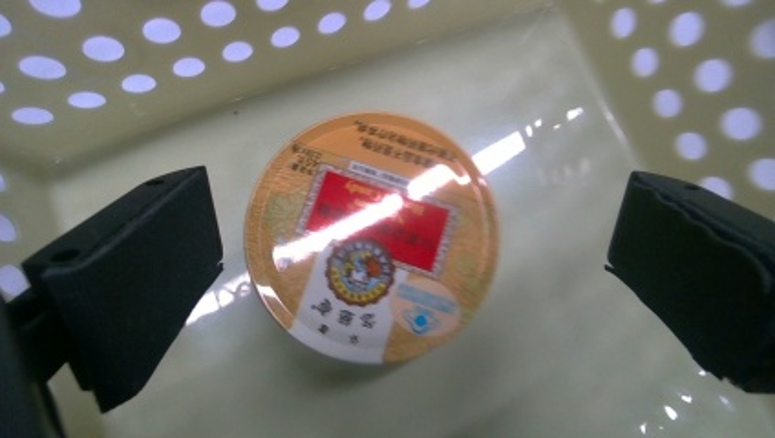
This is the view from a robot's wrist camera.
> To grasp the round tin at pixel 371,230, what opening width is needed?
Around 2.7 in
